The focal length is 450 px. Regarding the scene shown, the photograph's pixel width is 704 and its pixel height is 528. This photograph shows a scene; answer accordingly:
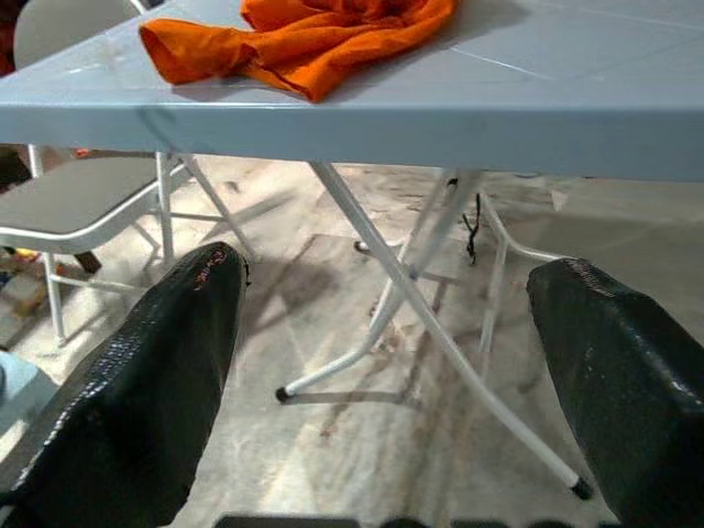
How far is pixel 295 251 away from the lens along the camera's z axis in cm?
137.6

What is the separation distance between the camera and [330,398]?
974mm

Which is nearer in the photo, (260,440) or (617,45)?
(617,45)

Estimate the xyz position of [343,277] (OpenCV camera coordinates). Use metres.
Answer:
(-0.023, 0.048, 1.251)

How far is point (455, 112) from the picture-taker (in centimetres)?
26.8

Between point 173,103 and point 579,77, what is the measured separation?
284 millimetres

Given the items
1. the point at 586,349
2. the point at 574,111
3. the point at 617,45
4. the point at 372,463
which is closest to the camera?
the point at 586,349

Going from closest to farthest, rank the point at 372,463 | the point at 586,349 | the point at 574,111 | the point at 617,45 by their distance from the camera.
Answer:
1. the point at 586,349
2. the point at 574,111
3. the point at 617,45
4. the point at 372,463

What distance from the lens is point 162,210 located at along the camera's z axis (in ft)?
3.204

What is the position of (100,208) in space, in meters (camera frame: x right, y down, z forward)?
(-0.506, -0.105, 0.896)

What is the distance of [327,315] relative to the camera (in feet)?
3.792

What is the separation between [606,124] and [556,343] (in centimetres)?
20.4

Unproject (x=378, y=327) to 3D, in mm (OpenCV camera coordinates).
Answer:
(49, 121, 812)

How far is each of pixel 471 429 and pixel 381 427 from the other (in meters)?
0.178

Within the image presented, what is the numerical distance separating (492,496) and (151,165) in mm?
985

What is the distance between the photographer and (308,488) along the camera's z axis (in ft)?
2.766

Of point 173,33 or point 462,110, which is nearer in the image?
point 462,110

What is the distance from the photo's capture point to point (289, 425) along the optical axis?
94.5cm

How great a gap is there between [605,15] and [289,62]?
240 millimetres

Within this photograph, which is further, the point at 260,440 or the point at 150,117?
the point at 260,440

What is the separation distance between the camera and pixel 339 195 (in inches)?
23.98

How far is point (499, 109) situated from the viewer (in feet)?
0.847

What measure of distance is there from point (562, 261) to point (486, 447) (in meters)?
0.853
